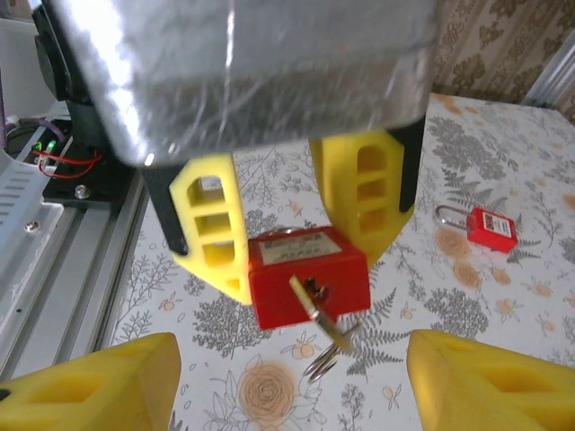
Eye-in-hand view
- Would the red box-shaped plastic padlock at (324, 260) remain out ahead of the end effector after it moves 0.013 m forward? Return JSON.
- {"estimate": true}
